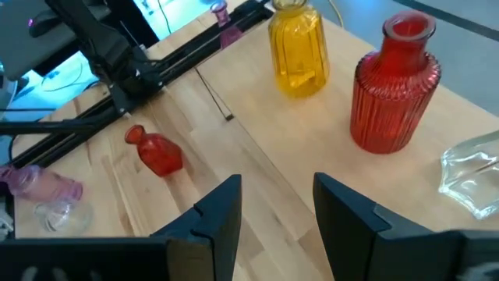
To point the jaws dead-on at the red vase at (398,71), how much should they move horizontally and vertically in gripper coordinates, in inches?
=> Right by 3.6 in, up by 1.5 in
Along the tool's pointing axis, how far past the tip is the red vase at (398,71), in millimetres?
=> 88 mm
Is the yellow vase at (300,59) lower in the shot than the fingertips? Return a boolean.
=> False
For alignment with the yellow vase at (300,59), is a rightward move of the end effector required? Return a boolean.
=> True
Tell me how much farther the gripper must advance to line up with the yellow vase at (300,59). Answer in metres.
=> 0.189 m
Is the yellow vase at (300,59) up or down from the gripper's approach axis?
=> Up
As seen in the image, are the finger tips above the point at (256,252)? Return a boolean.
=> True
